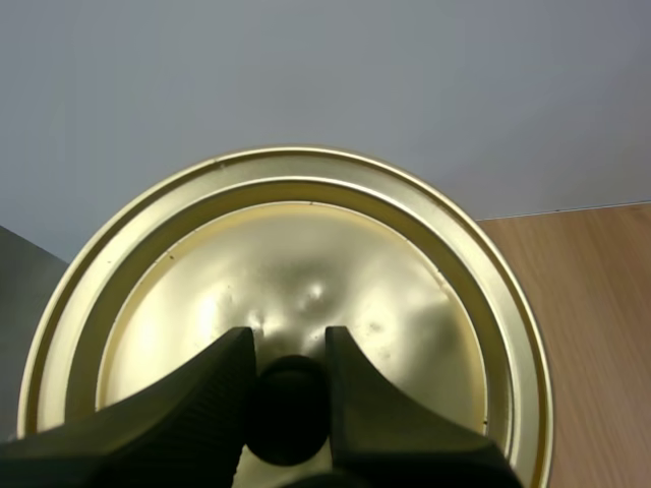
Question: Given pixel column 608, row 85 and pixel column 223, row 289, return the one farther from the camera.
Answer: Pixel column 608, row 85, it's more distant.

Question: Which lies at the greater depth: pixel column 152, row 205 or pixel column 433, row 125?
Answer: Pixel column 433, row 125 is farther.

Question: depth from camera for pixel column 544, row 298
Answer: It's about 14.9 inches away.

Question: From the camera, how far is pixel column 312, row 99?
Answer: About 12.0 inches.

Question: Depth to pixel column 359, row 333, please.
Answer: The camera is 5.5 inches from pixel column 359, row 333.

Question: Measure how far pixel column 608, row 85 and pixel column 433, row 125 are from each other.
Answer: roughly 5.1 inches

